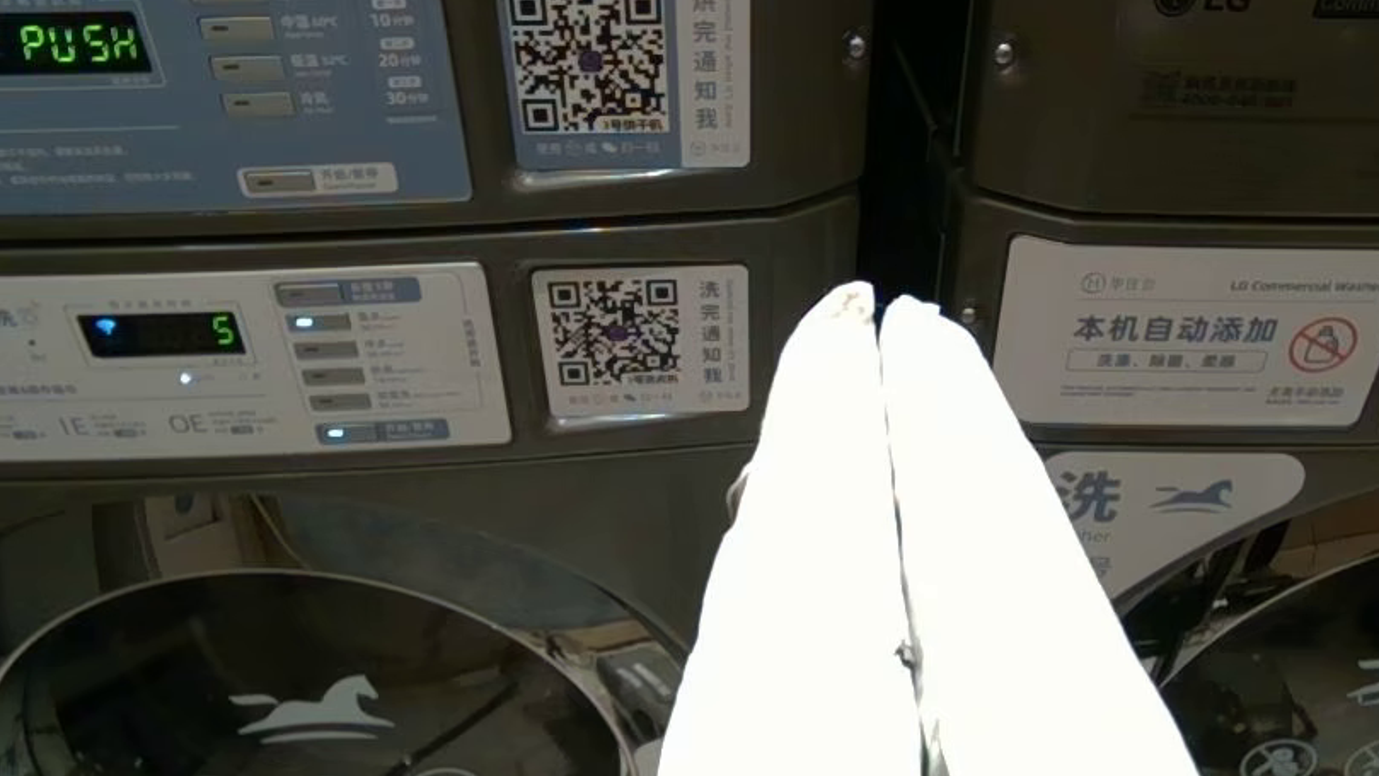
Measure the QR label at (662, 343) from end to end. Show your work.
Actual size ≈ 10.1 cm
Endpoints: (542, 346), (748, 341)
Size in the image = sqrt((748 - 542)^2 + (346 - 341)^2) = 206 px
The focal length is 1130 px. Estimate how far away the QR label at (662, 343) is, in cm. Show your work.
Depth = focal length * actual size / size in the image = 1130 * 10.1 / 206 = 55.4 cm
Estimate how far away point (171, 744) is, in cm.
73.0
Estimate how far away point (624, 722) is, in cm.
73.1
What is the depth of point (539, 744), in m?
0.749
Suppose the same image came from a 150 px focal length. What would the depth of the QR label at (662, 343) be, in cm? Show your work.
Depth = focal length * actual size / size in the image = 150 * 10.1 / 206 = 7.4 cm
